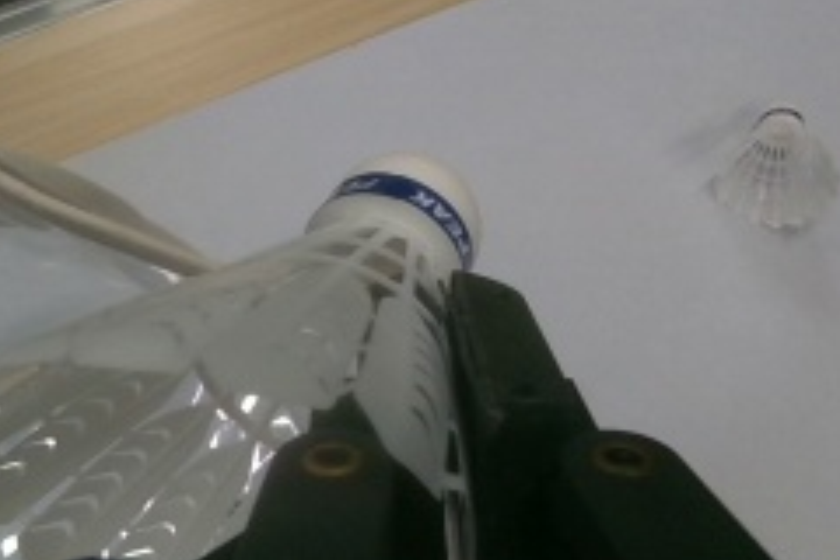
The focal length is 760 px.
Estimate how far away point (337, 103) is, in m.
0.426
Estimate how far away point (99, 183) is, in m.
0.380
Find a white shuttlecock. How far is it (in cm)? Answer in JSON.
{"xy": [775, 187], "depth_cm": 45.3}
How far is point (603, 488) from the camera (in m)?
0.067
